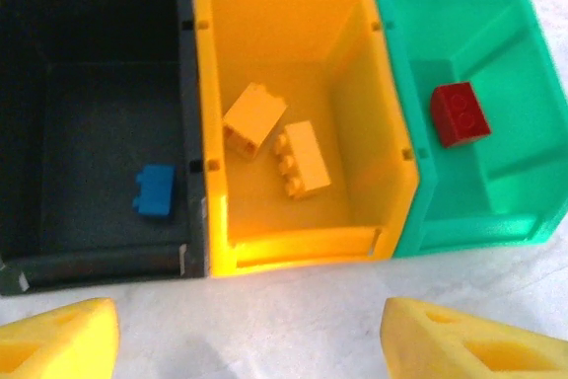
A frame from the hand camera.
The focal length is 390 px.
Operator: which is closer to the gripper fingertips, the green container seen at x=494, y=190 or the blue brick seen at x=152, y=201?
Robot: the blue brick
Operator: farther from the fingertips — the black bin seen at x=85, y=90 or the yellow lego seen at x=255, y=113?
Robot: the black bin
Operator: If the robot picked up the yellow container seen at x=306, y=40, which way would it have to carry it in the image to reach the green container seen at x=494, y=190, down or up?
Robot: down
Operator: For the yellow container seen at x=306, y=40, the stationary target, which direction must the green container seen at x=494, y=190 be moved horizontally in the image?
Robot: left
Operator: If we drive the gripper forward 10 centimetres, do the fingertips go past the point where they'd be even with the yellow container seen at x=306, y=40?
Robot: no
